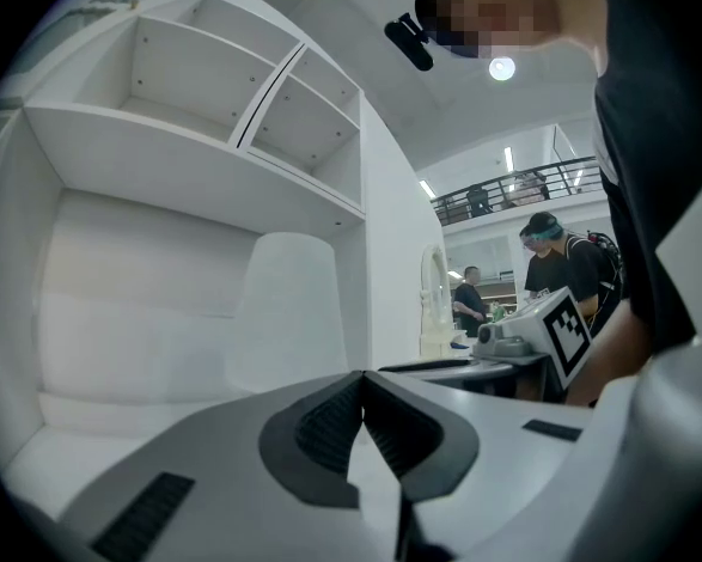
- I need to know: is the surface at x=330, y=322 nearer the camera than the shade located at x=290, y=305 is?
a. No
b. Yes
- a
